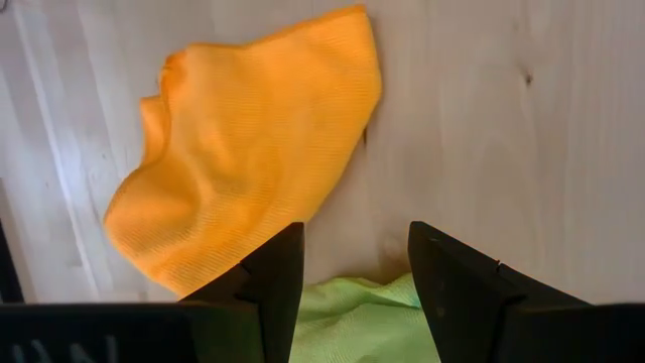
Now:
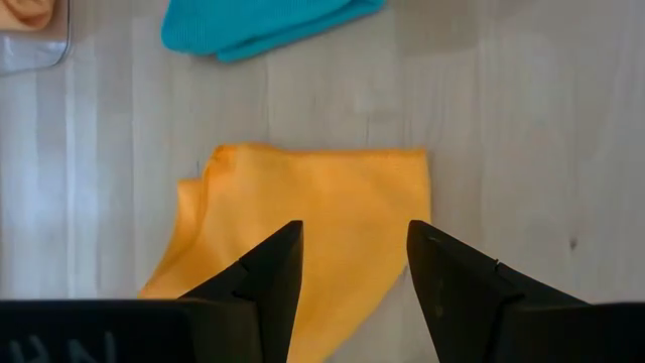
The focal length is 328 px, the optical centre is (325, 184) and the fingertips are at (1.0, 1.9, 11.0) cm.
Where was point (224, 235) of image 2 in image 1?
[186, 141]
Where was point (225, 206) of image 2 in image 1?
[185, 114]
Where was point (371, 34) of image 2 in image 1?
out of view
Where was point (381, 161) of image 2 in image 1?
[323, 28]
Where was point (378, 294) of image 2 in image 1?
[338, 165]
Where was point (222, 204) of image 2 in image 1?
[183, 113]
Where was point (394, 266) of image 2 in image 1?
[351, 135]
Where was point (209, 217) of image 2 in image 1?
[174, 131]
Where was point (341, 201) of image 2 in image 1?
[291, 82]
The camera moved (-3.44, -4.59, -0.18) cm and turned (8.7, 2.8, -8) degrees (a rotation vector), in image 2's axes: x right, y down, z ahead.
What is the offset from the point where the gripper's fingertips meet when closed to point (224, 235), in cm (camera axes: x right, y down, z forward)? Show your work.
Same point in image 1: (186, 141)
Lens distortion: small
Corrected for the turn = (186, 141) rotated by (-8.7, -2.8, 8) degrees = (173, 170)
Parallax in y = 170 - 235 = -65 px
Pixels from centre = 170 - 184 = -14 px
Depth = (focal length × move down - pixels from centre × move ahead) / parallax = (328 × (-4.59) - (-14) × (-0.18)) / (-65) = (-1505.52 - 2.52) / (-65) = -1508.04 / (-65) = 23.2 cm
Right of the camera = (x - centre x) × depth / focal length = (224 - 325) × 23.2 / 328 = -7.1 cm
Down from the camera = (y - centre y) × depth / focal length = (235 - 184) × 23.2 / 328 = 3.6 cm
From the fingertips = (right, down, depth) - fingertips = (-7.1, 3.6, 23.2) - (1.0, 1.9, 11.0) = (-8.1, 1.7, 12.2) cm
Between the fingers? no
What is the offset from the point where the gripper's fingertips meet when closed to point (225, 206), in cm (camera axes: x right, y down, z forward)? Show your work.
Same point in image 1: (185, 114)
Lens distortion: small
Corrected for the turn = (185, 114) rotated by (-8.7, -2.8, 8) degrees = (177, 144)
Parallax in y = 144 - 206 = -62 px
Pixels from centre = 144 - 184 = -40 px
Depth = (focal length × move down - pixels from centre × move ahead) / parallax = (328 × (-4.59) - (-40) × (-0.18)) / (-62) = (-1505.52 - 7.2) / (-62) = -1512.72 / (-62) = 24.4 cm
Right of the camera = (x - centre x) × depth / focal length = (225 - 325) × 24.4 / 328 = -7.4 cm
Down from the camera = (y - centre y) × depth / focal length = (206 - 184) × 24.4 / 328 = 1.6 cm
From the fingertips = (right, down, depth) - fingertips = (-7.4, 1.6, 24.4) - (1.0, 1.9, 11.0) = (-8.4, -0.3, 13.4) cm
Between the fingers? no
